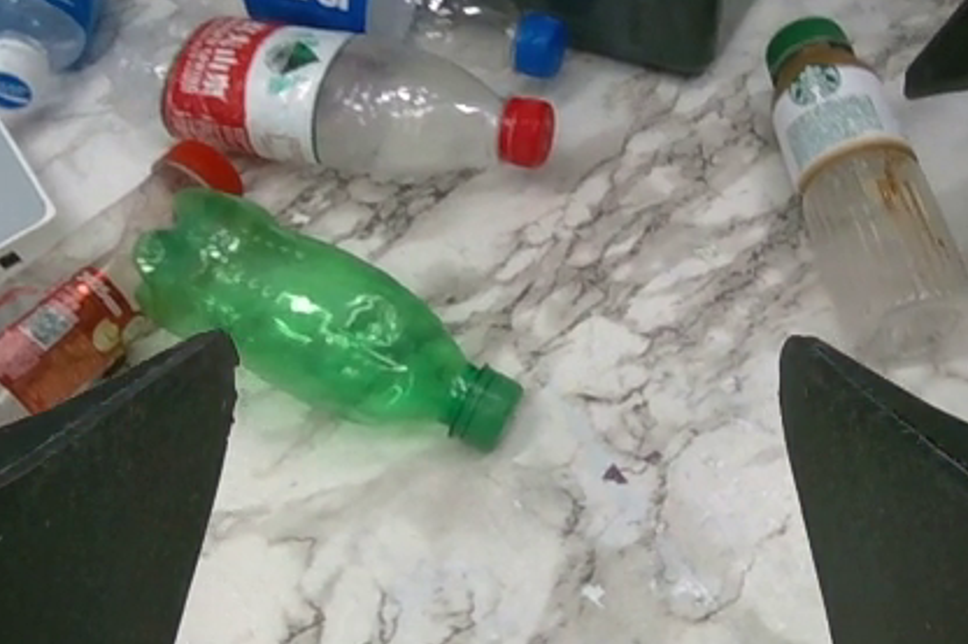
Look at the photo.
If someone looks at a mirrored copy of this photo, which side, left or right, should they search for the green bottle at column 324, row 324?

Right

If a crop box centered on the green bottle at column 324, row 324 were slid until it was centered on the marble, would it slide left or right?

Right

